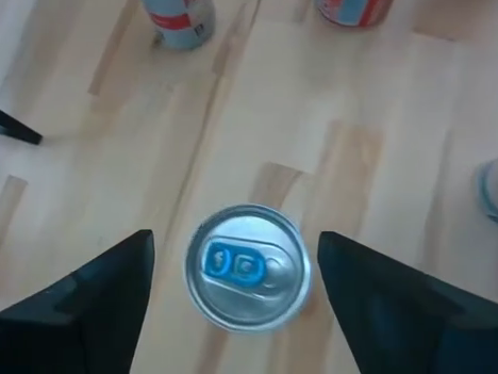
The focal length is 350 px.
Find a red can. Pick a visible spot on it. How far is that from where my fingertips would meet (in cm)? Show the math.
Where the fingertips would meet: at (237, 245), depth ≈ 11.0 cm
Red can: at (354, 7), depth ≈ 26.8 cm
Forward = object depth - fingertip depth = 26.8 - 11.0 = 15.8 cm
Right of the fingertips ≈ 10.7 cm
Down from the fingertips ≈ -15.8 cm
Distance = √(forward² + right² + down²) = √(15.8² + 10.7² + (-15.8)²) = 24.8 cm
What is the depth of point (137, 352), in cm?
26.9
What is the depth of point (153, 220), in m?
0.290
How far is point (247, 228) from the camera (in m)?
0.146
